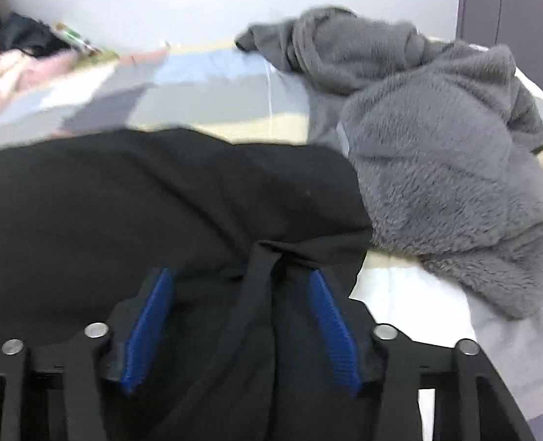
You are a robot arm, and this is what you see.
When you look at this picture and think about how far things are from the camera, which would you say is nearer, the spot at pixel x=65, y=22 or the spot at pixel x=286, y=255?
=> spot at pixel x=286, y=255
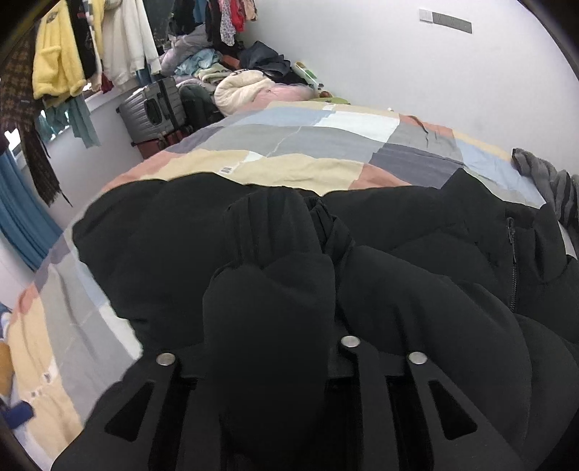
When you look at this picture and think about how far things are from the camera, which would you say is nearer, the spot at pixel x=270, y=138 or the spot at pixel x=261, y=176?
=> spot at pixel x=261, y=176
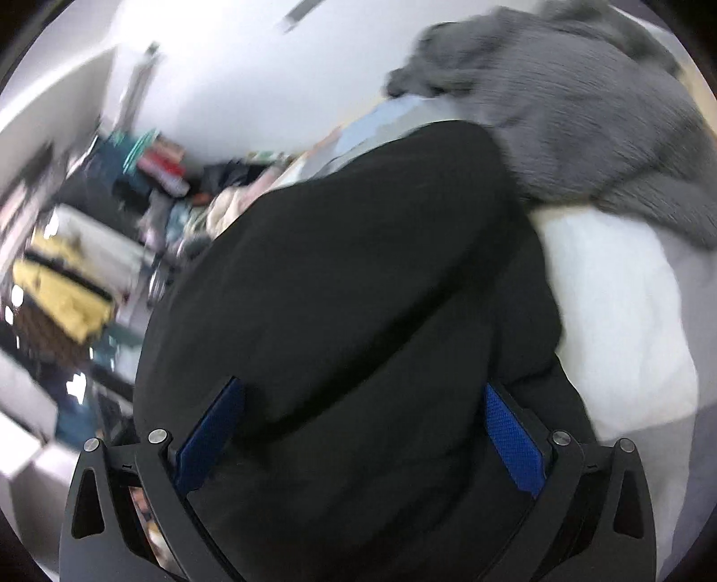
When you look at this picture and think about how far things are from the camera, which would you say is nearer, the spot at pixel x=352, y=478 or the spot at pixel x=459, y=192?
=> spot at pixel x=352, y=478
